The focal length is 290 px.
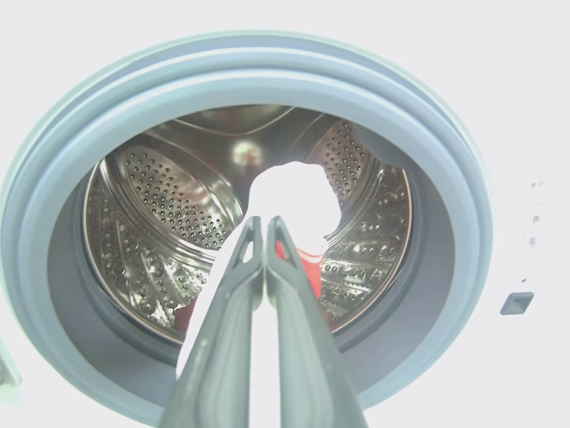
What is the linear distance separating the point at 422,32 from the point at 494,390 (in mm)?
330

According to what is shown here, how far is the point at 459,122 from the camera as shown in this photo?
0.176 m

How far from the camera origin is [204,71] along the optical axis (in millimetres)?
151

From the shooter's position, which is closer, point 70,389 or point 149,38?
point 149,38

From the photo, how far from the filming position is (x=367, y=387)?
28.4 cm

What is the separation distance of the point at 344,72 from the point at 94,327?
0.269 metres

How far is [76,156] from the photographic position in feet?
0.518

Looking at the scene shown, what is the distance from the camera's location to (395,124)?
0.555 ft

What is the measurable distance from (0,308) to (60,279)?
5.4 cm

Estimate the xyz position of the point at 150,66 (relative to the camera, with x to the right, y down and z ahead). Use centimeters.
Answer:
(-7.0, -7.7, 14.7)

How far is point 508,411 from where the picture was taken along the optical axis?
30.2 cm

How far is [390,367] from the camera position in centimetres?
27.9

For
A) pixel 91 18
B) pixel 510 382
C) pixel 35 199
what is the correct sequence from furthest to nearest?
pixel 510 382 → pixel 35 199 → pixel 91 18

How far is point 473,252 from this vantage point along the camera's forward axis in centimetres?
22.0

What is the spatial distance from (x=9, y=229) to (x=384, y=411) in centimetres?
36.6

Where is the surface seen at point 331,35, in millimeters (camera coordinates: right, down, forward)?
(24, -92, 148)

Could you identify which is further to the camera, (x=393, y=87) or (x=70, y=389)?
(x=70, y=389)

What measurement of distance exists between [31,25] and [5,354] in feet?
0.804

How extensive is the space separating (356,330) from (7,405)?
339mm

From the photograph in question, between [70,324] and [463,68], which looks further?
[70,324]

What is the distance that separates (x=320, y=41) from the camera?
150 millimetres

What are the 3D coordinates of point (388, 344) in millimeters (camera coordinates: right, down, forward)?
(102, 128, 294)

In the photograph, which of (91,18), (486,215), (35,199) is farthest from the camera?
(486,215)
